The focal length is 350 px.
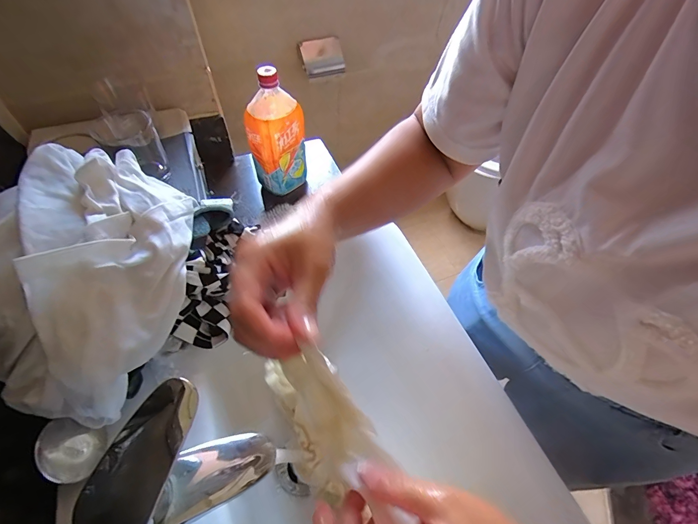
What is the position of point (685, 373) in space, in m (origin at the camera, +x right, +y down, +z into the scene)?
(0.192, 0.063, 0.197)

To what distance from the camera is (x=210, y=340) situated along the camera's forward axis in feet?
1.33

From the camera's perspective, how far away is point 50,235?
28.1cm

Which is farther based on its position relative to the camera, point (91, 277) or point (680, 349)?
point (91, 277)

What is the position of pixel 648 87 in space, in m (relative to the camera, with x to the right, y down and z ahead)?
(0.154, -0.090, 0.178)

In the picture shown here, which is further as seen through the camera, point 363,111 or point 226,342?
point 363,111

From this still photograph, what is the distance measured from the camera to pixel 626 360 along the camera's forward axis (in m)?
0.22

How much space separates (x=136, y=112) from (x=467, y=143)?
0.55m

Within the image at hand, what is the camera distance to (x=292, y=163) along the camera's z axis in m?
0.64

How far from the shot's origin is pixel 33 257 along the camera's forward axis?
9.95 inches

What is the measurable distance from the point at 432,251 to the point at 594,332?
118.2 cm

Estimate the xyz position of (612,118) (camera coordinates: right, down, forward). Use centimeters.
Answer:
(15.0, -8.2, 19.8)

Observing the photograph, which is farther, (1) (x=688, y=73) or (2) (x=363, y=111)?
(2) (x=363, y=111)

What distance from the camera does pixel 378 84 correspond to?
135.5 cm

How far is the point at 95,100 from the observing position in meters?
0.60

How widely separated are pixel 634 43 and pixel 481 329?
1.159ft

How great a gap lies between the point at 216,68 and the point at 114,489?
3.256ft

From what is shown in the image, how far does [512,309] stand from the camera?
29.4 cm

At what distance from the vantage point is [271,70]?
1.743 feet

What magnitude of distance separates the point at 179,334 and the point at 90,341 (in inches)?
4.19

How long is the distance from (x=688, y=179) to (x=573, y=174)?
55mm

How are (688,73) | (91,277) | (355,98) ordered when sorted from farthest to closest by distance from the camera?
1. (355,98)
2. (91,277)
3. (688,73)

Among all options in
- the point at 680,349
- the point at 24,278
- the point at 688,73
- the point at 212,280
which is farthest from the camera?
the point at 212,280
